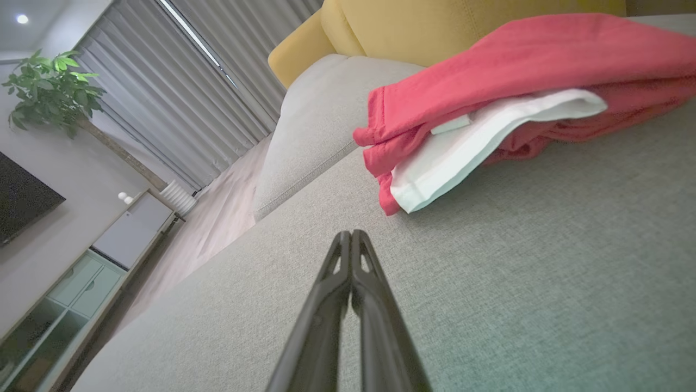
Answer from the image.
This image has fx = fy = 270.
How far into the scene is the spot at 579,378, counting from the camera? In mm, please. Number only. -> 105
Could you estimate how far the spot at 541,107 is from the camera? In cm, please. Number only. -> 13.7
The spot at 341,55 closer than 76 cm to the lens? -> No.
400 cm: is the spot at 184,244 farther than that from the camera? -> No.
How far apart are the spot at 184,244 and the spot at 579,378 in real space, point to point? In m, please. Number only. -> 2.598
